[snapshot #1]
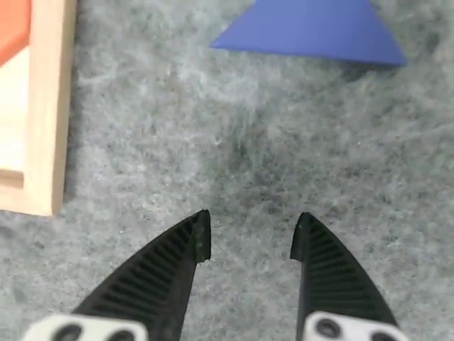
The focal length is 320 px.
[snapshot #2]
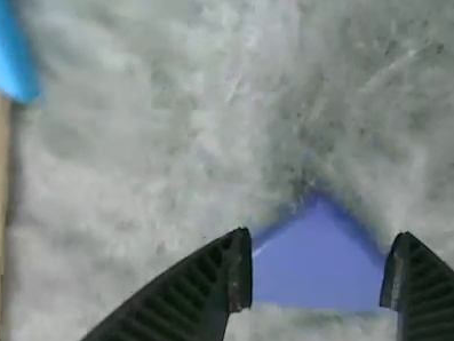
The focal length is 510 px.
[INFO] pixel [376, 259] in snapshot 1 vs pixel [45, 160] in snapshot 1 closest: Pixel [45, 160] in snapshot 1
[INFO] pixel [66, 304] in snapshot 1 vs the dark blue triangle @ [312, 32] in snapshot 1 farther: Pixel [66, 304] in snapshot 1
